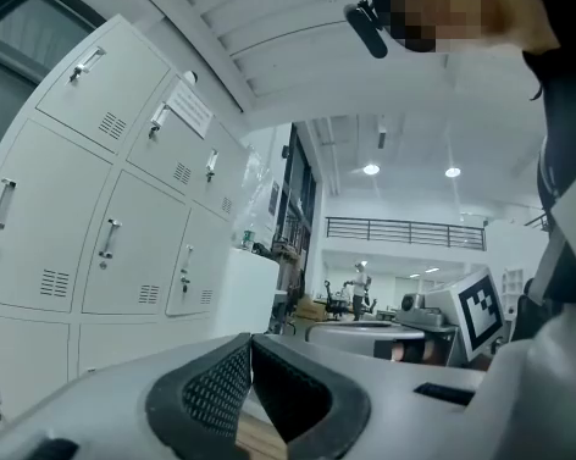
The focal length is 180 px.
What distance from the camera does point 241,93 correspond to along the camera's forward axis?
1495 millimetres

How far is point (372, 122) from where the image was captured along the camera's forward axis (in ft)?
13.445

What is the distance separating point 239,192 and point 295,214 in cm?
330.0

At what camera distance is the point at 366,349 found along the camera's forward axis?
5.38 inches

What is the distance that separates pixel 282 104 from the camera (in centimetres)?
155.1

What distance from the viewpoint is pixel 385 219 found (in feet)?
18.207

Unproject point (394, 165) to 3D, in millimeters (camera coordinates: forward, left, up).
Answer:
(5165, -3181, 1898)

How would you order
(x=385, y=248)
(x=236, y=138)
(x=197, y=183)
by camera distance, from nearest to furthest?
(x=197, y=183) → (x=236, y=138) → (x=385, y=248)

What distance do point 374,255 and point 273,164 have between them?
4.366 m

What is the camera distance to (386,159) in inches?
198.81

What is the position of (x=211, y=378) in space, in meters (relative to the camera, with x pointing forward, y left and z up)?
(0.059, 0.030, -0.064)

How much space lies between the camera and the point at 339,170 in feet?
19.128

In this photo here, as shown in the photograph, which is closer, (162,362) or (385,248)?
(162,362)

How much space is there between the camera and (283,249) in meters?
2.585

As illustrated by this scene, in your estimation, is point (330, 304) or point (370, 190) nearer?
point (330, 304)

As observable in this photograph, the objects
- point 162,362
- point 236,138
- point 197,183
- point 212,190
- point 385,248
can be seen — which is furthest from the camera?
point 385,248

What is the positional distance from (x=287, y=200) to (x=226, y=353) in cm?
362.5

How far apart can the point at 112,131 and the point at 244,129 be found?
159.4cm

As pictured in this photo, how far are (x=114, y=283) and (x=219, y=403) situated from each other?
1.806ft

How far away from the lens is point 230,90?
142.5cm

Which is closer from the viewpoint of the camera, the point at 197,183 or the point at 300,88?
the point at 197,183

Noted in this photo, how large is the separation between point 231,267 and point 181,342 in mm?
416

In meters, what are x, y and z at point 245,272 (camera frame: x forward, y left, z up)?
(0.936, 0.218, -0.227)
